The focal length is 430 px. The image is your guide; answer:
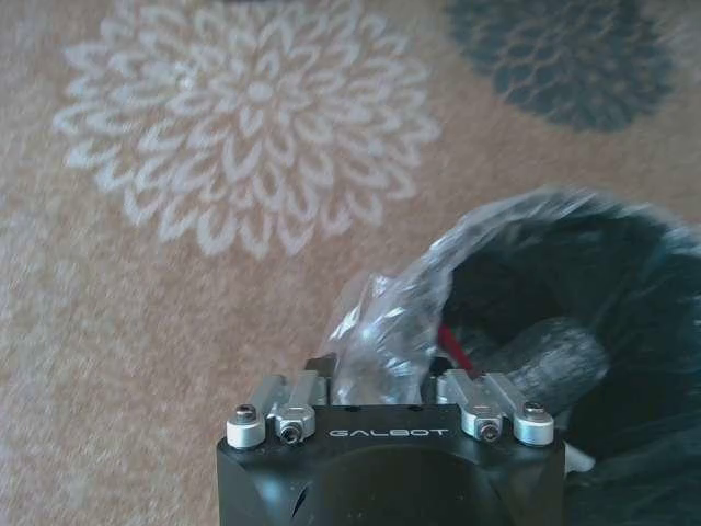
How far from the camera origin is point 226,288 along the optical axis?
435mm

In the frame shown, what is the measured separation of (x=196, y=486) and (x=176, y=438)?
44mm

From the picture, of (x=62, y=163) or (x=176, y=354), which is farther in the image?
(x=62, y=163)

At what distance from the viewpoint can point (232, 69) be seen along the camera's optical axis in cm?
52.6

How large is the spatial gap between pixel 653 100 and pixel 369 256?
0.51 m

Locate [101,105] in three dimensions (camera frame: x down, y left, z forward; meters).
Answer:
(-0.184, 0.280, 0.479)

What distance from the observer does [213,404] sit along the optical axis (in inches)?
15.65

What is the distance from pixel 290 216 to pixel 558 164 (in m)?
0.35

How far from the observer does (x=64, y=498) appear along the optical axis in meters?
0.35

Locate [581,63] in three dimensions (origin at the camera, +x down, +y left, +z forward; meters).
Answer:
(-0.304, -0.338, 0.627)

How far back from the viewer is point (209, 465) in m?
0.38

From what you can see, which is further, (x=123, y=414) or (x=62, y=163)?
(x=62, y=163)

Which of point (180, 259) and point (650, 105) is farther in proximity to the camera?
point (650, 105)

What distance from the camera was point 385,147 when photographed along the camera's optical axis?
20.59 inches

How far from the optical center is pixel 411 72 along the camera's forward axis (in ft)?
1.87

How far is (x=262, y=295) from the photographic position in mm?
440

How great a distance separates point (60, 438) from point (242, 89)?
411 millimetres
